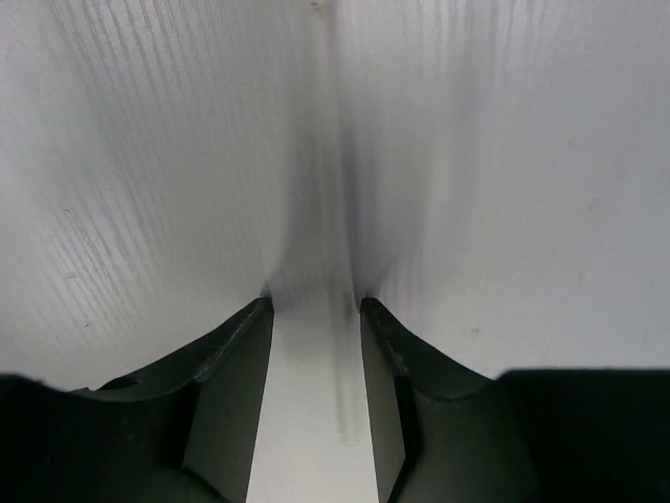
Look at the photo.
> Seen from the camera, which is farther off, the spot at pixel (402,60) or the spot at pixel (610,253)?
spot at pixel (610,253)
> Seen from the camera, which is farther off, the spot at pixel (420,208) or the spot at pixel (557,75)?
spot at pixel (420,208)
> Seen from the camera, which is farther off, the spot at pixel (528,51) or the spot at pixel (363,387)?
spot at pixel (363,387)
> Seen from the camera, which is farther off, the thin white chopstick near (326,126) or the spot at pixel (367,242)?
spot at pixel (367,242)
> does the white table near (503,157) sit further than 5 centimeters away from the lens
yes
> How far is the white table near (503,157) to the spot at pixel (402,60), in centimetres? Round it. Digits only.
4
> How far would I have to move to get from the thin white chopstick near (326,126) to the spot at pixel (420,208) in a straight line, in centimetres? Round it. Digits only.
4
